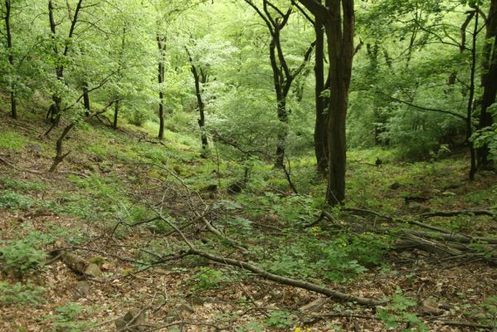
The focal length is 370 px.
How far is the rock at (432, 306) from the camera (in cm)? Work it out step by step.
Edges: (419, 309), (441, 309)
True span ≈ 22.7 cm
Apparent span = 441 − 419 = 22 px
Depth = focal length × true span / apparent span = 370 × 22.7 / 22 = 381.8 cm
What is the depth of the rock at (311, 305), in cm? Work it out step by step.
Edges: (301, 311), (327, 298)
True span ≈ 31.8 cm
Apparent span = √((327 − 301)² + (311 − 298)²) = 29 px
Depth = focal length × true span / apparent span = 370 × 31.8 / 29 = 405.7 cm
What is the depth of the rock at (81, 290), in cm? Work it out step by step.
Edges: (82, 280), (82, 297)
True span ≈ 21.0 cm
Apparent span = 297 − 280 = 17 px
Depth = focal length × true span / apparent span = 370 × 21.0 / 17 = 457.1 cm
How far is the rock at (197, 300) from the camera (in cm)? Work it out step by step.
Edges: (188, 301), (205, 301)
True span ≈ 19.8 cm
Apparent span = 205 − 188 = 17 px
Depth = focal length × true span / apparent span = 370 × 19.8 / 17 = 430.9 cm
